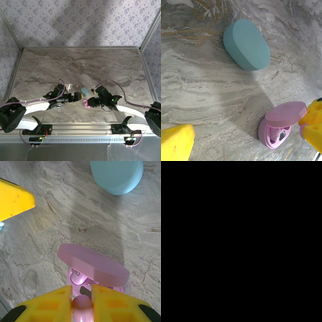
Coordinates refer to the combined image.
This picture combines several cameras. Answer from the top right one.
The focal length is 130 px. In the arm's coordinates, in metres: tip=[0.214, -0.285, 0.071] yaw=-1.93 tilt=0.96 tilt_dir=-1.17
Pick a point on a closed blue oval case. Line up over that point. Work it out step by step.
Closed blue oval case: at (246, 44)
Spot straight below the gripper: (218, 121)
Gap right in the image ≈ 0.013 m
Gap up in the image ≈ 0.077 m
Image right, in the arm's axes = (cos(yaw), sin(yaw)) = (cos(-1.93), sin(-1.93)) = (-0.352, -0.936)
Image up, in the arm's axes = (-sin(yaw), cos(yaw)) = (0.936, -0.352)
Move = gap right × image right + gap up × image up = 0.013 × (-0.352, -0.936) + 0.077 × (0.936, -0.352) = (0.067, -0.039) m
New position = tip + move = (0.214, -0.285) + (0.067, -0.039) = (0.281, -0.324) m
Distance to move = √(0.067² + (-0.039)²) = 0.078 m
Lined up already (within 0.02 m)? 0.078 ≥ 0.02, so no
